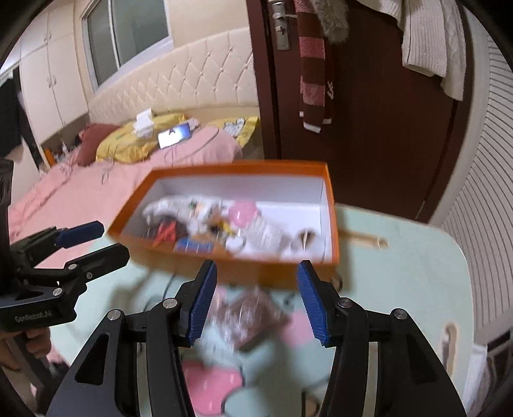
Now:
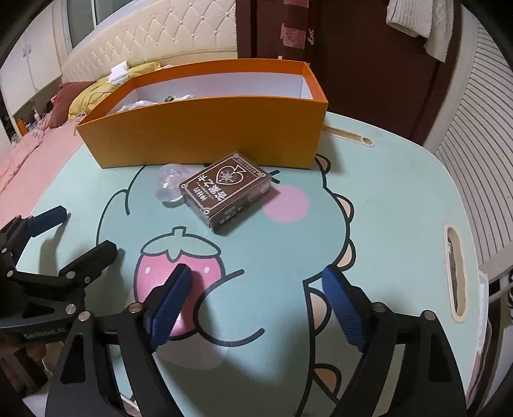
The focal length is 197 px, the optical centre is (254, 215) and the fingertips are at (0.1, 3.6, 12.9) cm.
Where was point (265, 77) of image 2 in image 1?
[286, 182]
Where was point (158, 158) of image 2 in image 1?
[187, 269]
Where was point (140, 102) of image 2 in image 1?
[165, 203]
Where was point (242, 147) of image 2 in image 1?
[262, 275]
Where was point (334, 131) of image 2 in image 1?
[352, 235]
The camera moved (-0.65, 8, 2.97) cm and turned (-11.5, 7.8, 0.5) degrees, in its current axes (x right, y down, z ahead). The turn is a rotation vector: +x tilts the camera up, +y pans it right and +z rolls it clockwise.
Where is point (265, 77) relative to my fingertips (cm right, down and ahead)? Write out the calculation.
In image 1: (286, 182)
Lens distortion: too large to triangulate
Depth ≈ 19.6 cm
Right of the camera ≈ 1.4 cm
Down from the camera ≈ -16.8 cm
From the fingertips = (right, down, depth) − fingertips = (1.4, -16.8, 19.6) − (0.1, 3.6, 12.9) = (1.3, -20.4, 6.7) cm
If I closed now, would that point be between the fingertips? no
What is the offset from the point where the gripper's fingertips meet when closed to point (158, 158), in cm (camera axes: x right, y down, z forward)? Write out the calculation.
In image 1: (187, 269)
Lens distortion: too large to triangulate
Depth ≈ 17.0 cm
Right of the camera ≈ -9.3 cm
Down from the camera ≈ -5.6 cm
From the fingertips = (right, down, depth) − fingertips = (-9.3, -5.6, 17.0) − (0.1, 3.6, 12.9) = (-9.4, -9.2, 4.1) cm
If I closed now, would that point be between the fingertips? no
